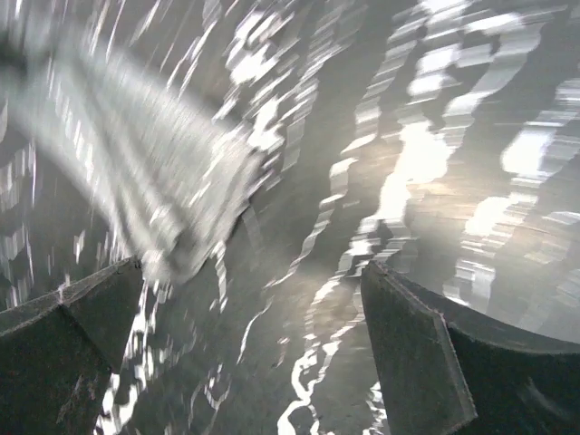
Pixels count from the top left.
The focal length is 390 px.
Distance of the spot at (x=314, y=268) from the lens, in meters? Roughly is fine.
0.27 m
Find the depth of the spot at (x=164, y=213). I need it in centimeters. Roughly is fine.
27 cm
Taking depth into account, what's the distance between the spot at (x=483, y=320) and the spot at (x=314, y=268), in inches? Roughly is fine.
7 in
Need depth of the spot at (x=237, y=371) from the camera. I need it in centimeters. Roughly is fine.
28 cm
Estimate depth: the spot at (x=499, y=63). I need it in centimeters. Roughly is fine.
24 cm
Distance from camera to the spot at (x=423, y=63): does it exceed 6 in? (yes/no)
yes
